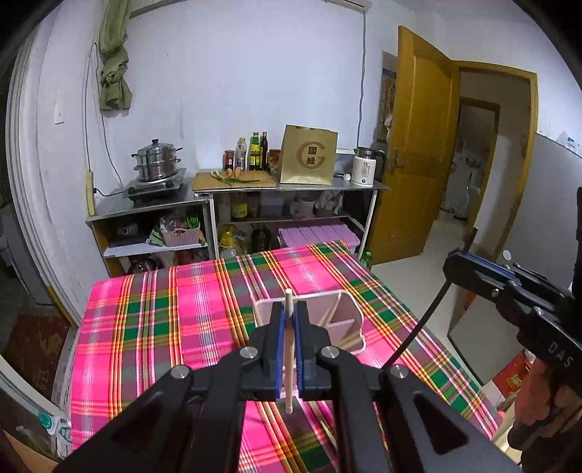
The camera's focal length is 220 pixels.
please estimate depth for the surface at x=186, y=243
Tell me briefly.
Roughly 112.9 cm from the viewpoint.
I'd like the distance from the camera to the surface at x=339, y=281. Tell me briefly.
Depth: 55.7 cm.
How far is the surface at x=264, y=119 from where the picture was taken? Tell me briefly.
Close to 130.0 cm.
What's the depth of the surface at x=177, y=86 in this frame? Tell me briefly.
The depth is 99.4 cm.
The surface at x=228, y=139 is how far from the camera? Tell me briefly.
The camera is 130.6 cm from the surface at x=228, y=139.
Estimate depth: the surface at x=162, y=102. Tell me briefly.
101.7 cm.
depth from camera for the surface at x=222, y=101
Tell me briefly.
115.3 cm or so.
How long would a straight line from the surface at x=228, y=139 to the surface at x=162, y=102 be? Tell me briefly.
Roughly 54.6 cm.
